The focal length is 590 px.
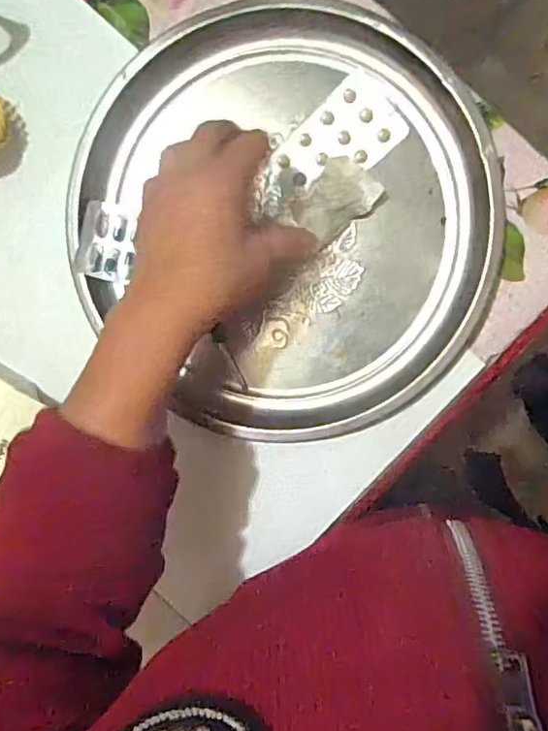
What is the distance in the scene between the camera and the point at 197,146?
342 mm

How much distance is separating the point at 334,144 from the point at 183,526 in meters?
0.300

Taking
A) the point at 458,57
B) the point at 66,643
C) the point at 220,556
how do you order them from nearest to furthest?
the point at 66,643 < the point at 220,556 < the point at 458,57

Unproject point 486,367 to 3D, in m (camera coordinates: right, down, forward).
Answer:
(0.153, 0.002, 0.429)

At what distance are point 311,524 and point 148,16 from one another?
38.8 cm

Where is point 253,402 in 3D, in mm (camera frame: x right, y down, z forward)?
(-15, 27, 432)

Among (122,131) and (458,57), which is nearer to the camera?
(122,131)

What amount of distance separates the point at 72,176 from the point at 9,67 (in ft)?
0.300

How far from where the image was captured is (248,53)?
1.355 ft

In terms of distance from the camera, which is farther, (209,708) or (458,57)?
(458,57)

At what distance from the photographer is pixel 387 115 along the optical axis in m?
0.410

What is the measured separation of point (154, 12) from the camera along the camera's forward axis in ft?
1.400

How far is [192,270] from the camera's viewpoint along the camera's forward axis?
1.011 feet

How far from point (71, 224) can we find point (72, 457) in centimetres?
19.6

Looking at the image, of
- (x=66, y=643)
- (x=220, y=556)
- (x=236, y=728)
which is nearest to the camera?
(x=236, y=728)

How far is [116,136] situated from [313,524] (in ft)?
1.036

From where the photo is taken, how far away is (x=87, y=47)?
0.423m

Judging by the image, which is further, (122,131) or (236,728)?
(122,131)

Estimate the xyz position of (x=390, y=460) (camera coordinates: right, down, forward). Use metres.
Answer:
(0.086, 0.071, 0.439)

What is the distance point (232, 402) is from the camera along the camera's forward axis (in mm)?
429

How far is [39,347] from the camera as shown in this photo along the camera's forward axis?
1.484ft

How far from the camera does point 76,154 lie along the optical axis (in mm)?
423

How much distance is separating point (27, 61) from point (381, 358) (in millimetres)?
332
